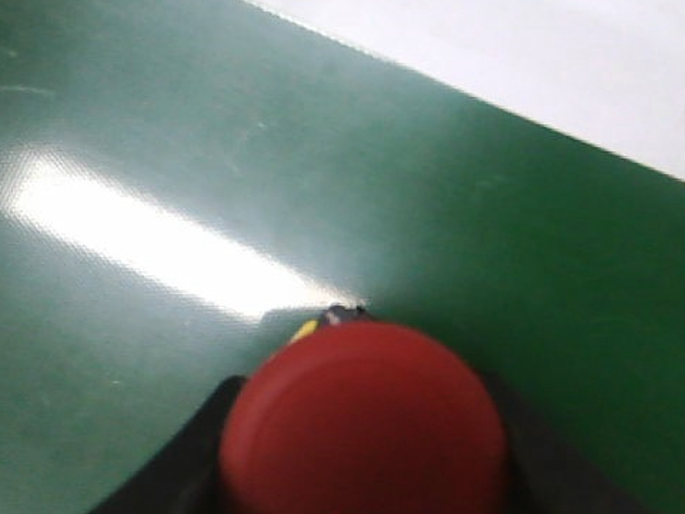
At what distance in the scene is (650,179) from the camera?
0.171 m

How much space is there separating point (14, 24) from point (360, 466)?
146 millimetres

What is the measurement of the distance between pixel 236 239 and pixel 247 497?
9.1 centimetres

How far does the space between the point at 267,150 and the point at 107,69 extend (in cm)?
4.4

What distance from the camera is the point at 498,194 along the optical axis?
0.170m

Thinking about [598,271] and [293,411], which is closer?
[293,411]

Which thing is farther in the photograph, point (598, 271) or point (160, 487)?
point (598, 271)

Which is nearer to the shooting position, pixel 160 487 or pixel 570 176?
pixel 160 487

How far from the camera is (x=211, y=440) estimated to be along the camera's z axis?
3.64 inches

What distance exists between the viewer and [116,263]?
16.8cm

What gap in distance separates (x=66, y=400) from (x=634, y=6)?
22.7 cm

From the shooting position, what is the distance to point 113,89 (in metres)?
0.172

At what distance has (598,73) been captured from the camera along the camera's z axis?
248mm

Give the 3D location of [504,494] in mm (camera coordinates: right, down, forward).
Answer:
(20, 29, 87)

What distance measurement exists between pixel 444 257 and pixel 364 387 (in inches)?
3.39

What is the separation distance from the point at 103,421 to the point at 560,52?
0.193 m

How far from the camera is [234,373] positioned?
16.5 centimetres

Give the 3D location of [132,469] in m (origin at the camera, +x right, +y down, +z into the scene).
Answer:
(-0.048, 0.048, 0.163)

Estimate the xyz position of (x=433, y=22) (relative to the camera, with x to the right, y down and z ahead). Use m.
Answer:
(0.032, -0.084, 0.250)

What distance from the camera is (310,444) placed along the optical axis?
85 mm

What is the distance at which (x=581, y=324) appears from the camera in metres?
0.167
